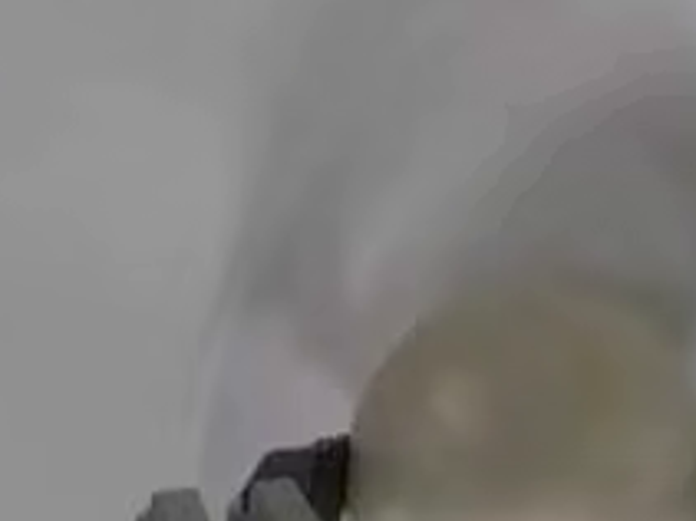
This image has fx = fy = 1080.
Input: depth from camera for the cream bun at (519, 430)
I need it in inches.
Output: 9.0 in.
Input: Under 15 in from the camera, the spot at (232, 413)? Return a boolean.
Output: True
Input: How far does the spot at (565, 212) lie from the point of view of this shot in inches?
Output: 10.1 in.
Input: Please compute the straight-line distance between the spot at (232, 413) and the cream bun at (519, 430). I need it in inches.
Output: 2.6 in.
